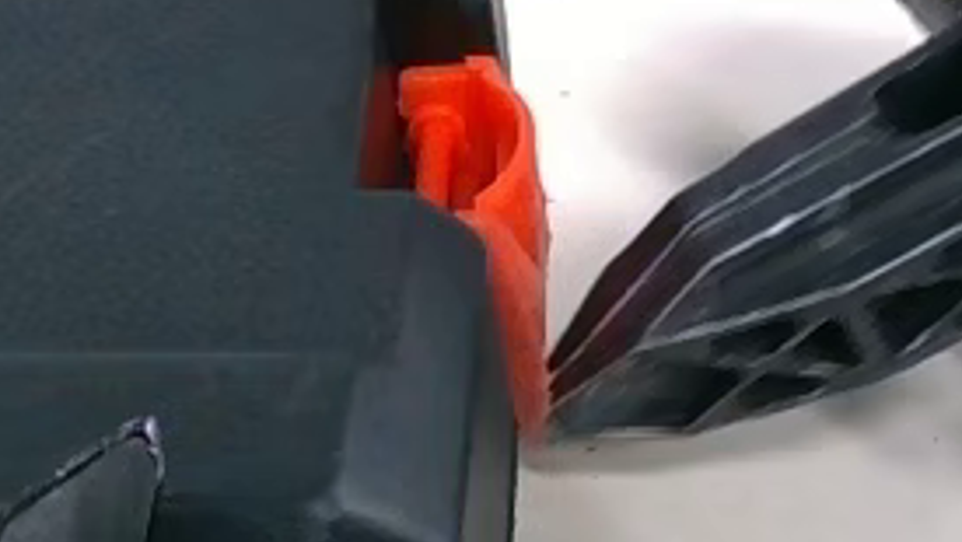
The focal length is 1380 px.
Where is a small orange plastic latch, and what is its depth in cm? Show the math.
Location: (470, 134)
Endpoints: (456, 64), (529, 431)
Size in pixels = √((529 - 456)² + (431 - 64)²) = 374 px
Real size ≈ 4.1 cm
Distance from the camera = focal length · real size / size in pixels = 1380 · 4.1 / 374 = 15.1 cm
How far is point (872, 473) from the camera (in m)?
0.185
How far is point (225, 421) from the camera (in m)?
0.109
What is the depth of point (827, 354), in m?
0.164
